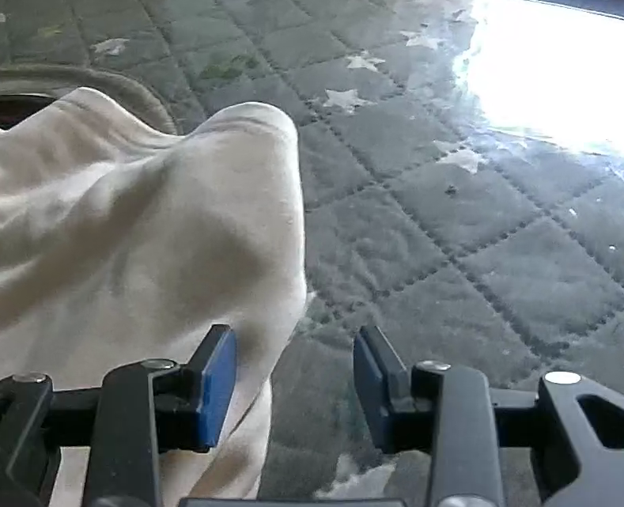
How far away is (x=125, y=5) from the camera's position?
1.393 feet

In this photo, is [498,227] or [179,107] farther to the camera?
[179,107]

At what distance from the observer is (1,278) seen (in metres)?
0.210

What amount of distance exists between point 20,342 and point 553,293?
0.200m

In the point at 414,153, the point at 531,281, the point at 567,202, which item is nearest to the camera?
the point at 531,281

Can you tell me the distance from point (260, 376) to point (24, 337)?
0.094 metres

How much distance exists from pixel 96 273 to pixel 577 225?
19.6cm

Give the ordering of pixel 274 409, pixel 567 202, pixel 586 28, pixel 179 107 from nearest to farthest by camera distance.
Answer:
pixel 274 409, pixel 567 202, pixel 179 107, pixel 586 28

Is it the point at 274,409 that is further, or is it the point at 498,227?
the point at 498,227

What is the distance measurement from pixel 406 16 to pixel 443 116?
132 millimetres

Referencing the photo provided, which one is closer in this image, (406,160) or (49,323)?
(49,323)

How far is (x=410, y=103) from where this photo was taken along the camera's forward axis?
0.304m

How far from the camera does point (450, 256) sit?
226 mm

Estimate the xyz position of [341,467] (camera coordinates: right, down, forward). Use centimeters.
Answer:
(0.9, 6.4, 16.7)

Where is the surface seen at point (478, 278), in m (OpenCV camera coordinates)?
(0.063, 0.010, 0.217)

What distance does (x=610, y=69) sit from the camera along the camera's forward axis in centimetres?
32.9

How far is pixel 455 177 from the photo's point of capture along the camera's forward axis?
25.9 cm

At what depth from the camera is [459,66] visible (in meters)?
0.332

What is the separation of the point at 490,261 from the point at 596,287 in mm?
45

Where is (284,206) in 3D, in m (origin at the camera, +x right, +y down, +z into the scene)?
(-0.010, -0.017, 0.205)

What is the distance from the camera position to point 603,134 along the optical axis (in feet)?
0.920

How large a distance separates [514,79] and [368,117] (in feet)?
0.326

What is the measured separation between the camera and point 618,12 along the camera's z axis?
3.841 ft
